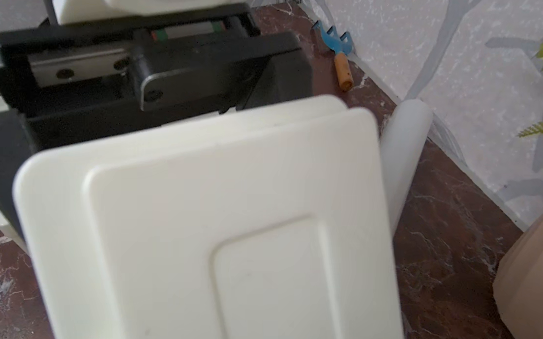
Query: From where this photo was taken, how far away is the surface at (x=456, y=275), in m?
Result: 0.403 m.
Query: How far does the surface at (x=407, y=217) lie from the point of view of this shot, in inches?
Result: 17.6 in.
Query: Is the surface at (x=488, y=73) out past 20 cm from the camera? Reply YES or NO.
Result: YES.
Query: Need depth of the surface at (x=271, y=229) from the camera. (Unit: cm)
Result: 7.6 cm.
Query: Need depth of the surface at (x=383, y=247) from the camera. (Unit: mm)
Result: 88 mm.
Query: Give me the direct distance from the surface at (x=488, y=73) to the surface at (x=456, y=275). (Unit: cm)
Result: 27.0 cm.
